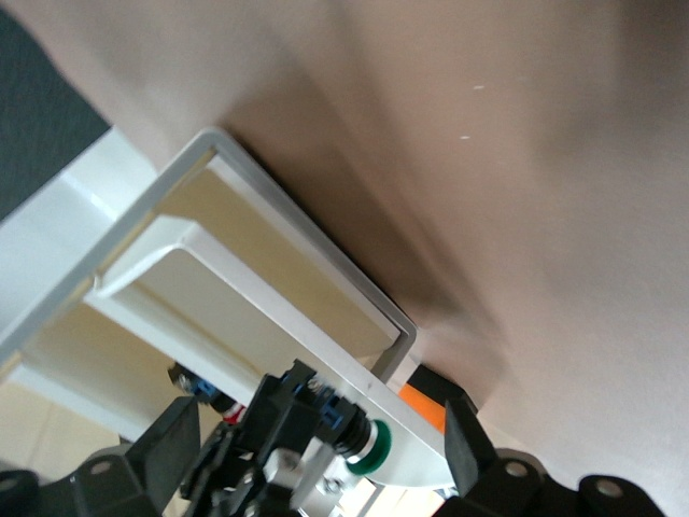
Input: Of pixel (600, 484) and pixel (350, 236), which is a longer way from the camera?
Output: pixel (350, 236)
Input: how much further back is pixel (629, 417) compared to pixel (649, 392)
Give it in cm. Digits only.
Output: 4.2
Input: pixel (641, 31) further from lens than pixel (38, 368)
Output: No
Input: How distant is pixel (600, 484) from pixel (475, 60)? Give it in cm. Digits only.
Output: 12.5
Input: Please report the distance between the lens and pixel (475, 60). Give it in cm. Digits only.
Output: 13.5
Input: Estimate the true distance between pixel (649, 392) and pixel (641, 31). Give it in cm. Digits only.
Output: 20.4
